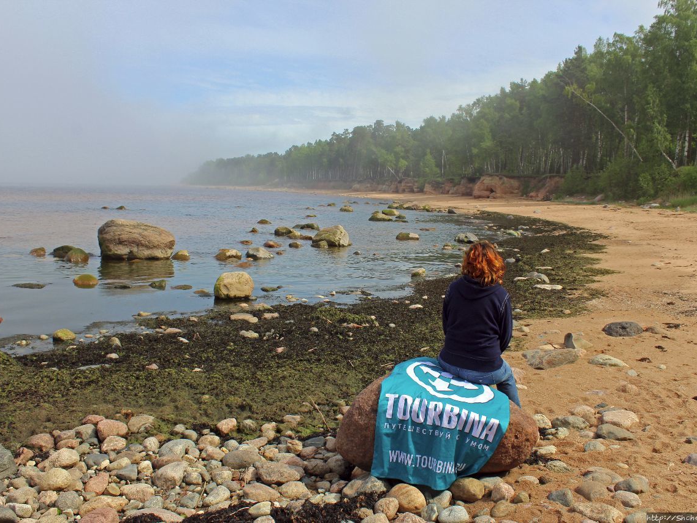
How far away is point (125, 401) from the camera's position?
707cm

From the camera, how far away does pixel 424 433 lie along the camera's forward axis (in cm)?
465

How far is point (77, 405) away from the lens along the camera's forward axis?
22.5 feet

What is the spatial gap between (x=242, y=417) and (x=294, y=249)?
19497 mm

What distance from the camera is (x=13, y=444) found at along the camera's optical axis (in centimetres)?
580

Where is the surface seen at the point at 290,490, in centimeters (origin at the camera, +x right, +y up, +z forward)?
(-52, -204, 475)

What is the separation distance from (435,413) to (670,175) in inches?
1861

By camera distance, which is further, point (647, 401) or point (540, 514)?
point (647, 401)

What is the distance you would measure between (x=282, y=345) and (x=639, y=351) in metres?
5.92

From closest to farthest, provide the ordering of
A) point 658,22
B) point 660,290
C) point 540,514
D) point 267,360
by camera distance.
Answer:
point 540,514 < point 267,360 < point 660,290 < point 658,22

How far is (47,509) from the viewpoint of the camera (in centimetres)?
458

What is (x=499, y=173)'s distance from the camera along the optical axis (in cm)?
7872

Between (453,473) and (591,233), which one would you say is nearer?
(453,473)

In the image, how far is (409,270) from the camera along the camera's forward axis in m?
19.4

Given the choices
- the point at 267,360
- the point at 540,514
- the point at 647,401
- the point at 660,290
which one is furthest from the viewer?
the point at 660,290

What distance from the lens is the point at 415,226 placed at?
40.2 metres

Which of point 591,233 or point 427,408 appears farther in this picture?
point 591,233

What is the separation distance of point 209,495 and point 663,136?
51258 millimetres

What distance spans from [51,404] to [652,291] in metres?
12.8

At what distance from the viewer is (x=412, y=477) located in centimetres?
461

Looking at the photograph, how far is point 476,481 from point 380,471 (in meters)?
0.82

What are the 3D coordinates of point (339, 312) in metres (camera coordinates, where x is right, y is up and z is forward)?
(-0.21, -1.15, 12.05)

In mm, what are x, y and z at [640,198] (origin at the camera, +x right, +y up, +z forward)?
(25502, 5461, 46105)
